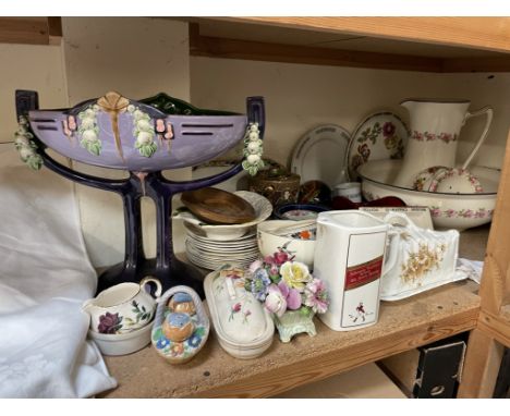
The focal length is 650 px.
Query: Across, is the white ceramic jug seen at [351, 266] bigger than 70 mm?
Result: yes
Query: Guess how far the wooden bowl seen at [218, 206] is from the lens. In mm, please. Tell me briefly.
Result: Close to 1048 mm.
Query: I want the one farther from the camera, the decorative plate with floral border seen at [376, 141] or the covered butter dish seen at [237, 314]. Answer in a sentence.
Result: That's the decorative plate with floral border.
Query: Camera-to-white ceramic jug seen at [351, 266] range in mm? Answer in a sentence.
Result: The white ceramic jug seen at [351, 266] sits about 892 mm away.
